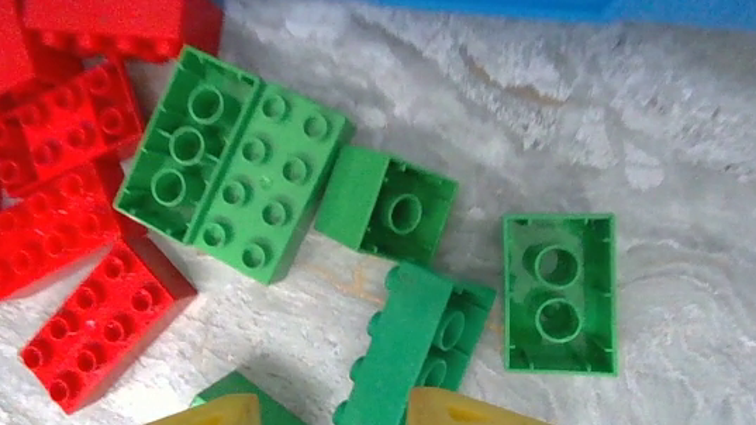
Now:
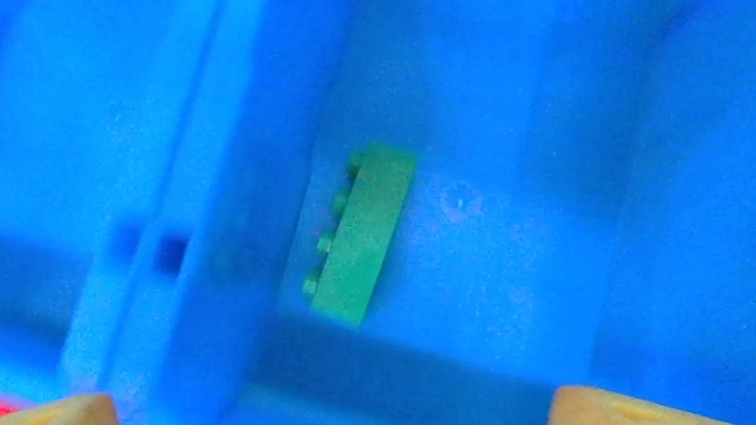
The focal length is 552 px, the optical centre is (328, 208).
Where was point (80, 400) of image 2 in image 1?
on the gripper
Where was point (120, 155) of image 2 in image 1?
out of view
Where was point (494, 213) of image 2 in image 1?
out of view
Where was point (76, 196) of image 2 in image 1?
out of view
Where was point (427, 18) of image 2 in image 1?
out of view
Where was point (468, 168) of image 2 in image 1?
out of view
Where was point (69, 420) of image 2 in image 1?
on the gripper
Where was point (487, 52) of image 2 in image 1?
out of view
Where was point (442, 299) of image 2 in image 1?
out of view
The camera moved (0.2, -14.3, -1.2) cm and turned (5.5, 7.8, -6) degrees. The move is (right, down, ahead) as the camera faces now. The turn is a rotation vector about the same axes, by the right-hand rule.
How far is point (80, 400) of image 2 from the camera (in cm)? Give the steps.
Same point in image 1: it moves with the camera, so can't triangulate
Depth ≈ 8.5 cm
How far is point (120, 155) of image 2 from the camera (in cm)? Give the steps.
Same point in image 1: out of view, so can't triangulate
Depth ≈ 23.9 cm
